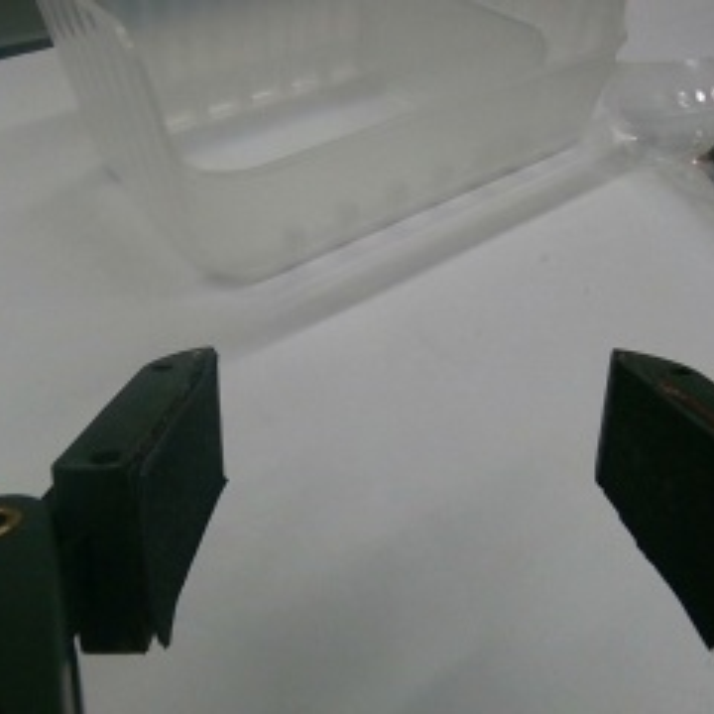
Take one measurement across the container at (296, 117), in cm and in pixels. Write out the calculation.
Real size ~ 22.3 cm
Edges: (96, 139), (578, 139)
Apparent size = 578 - 96 = 482 px
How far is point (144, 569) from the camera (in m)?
0.071
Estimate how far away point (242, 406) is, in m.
0.209
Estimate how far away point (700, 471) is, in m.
0.079
